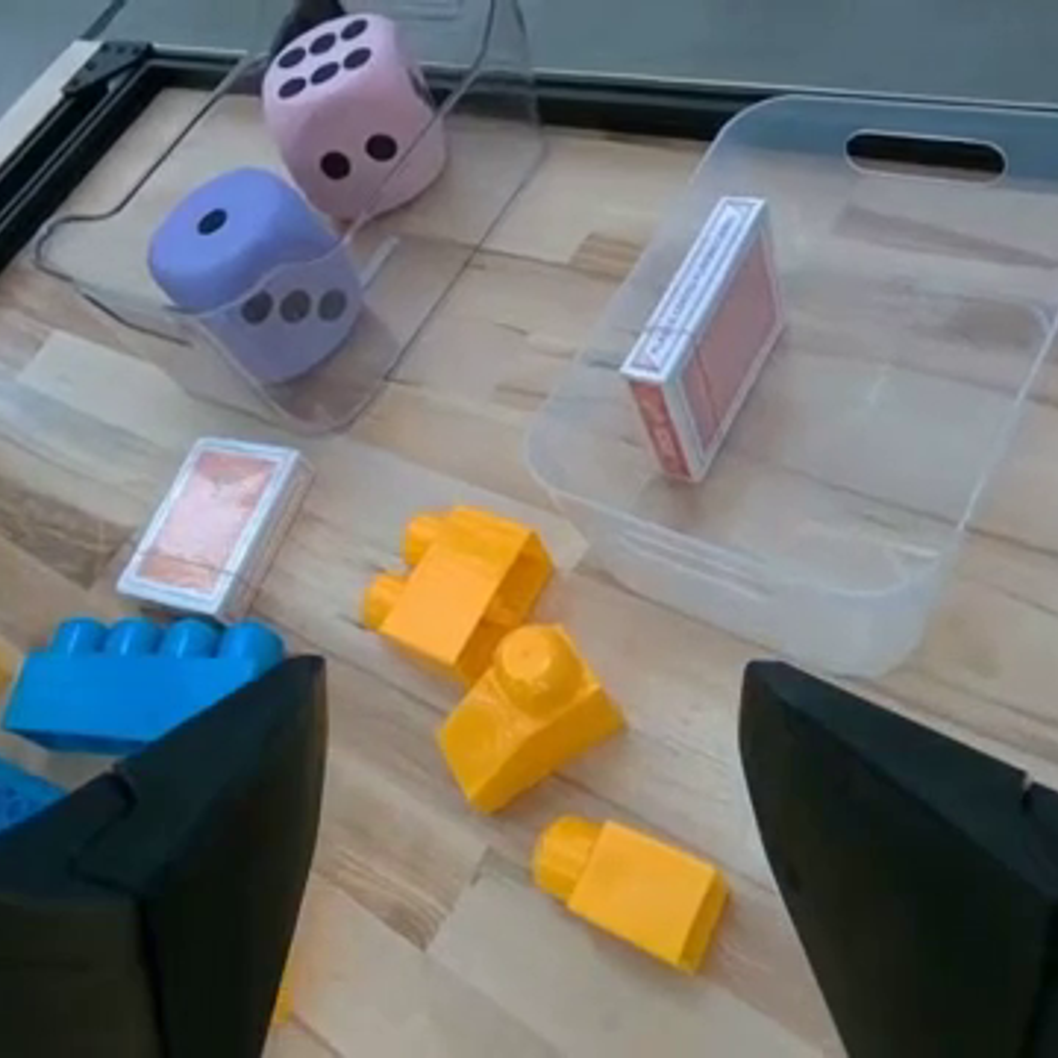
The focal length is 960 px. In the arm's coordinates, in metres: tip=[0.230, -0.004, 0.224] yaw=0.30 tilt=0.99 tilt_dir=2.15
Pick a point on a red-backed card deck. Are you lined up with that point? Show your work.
Red-backed card deck: at (227, 509)
Going straight down, the gripper lands at: (779, 984)
Offset right in the picture ≈ -0.215 m
Offset up in the picture ≈ 0.216 m
Picture right, in the arm's axes = (cos(yaw), sin(yaw)) = (cos(0.30), sin(0.30)) = (0.955, 0.296)
Picture up, in the arm's axes = (-sin(yaw), cos(yaw)) = (-0.296, 0.955)
Move = offset right × picture right + offset up × picture up = -0.215 × (0.955, 0.296) + 0.216 × (-0.296, 0.955) = (-0.269, 0.143) m
Goal = tip + move = (0.230, -0.004) + (-0.269, 0.143) = (-0.039, 0.139) m
Length of the move = √((-0.269)² + 0.143²) = 0.305 m
Lined up (within 0.02 m)? 0.305 ≥ 0.02, so no
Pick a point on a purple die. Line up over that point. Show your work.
Purple die: at (248, 260)
Going straight down, the gripper lands at: (779, 984)
Offset right in the picture ≈ -0.178 m
Offset up in the picture ≈ 0.311 m
Picture right, in the arm's axes = (cos(yaw), sin(yaw)) = (cos(0.30), sin(0.30)) = (0.955, 0.296)
Picture up, in the arm's axes = (-sin(yaw), cos(yaw)) = (-0.296, 0.955)
Move = offset right × picture right + offset up × picture up = -0.178 × (0.955, 0.296) + 0.311 × (-0.296, 0.955) = (-0.262, 0.244) m
Goal = tip + move = (0.230, -0.004) + (-0.262, 0.244) = (-0.032, 0.240) m
Length of the move = √((-0.262)² + 0.244²) = 0.358 m
Already lined up (within 0.02 m)? 0.358 ≥ 0.02, so no
